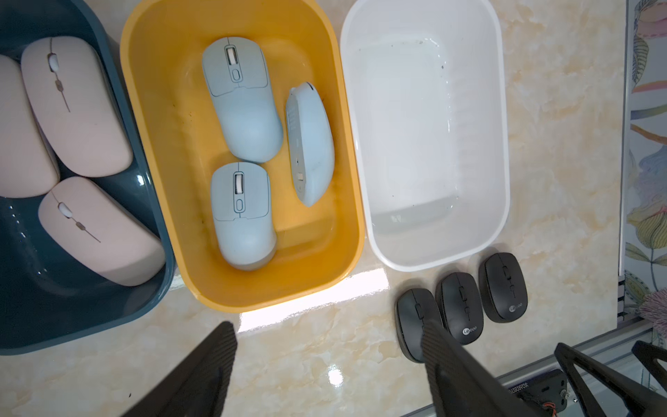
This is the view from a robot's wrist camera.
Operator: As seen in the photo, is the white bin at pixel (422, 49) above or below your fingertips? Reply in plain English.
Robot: The white bin at pixel (422, 49) appears above the fingertips in the photo.
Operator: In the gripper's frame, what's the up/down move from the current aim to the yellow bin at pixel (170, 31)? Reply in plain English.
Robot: The vertical component of the yellow bin at pixel (170, 31)'s offset from the gripper axis, in the wrist image, is 12.0 centimeters up.
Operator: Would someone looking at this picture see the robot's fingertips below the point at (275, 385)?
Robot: No.
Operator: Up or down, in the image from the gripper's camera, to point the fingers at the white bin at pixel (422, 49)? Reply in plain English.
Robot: Pointing the TCP at the white bin at pixel (422, 49) means moving it in the image up.
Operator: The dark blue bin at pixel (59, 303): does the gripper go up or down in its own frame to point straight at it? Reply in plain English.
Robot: For pointing at the dark blue bin at pixel (59, 303), the required vertical shift in the tool frame is down.
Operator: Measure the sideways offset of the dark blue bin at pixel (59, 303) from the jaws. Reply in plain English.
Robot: The lateral offset of the dark blue bin at pixel (59, 303) from the gripper fingertips is 25.8 centimeters to the left.
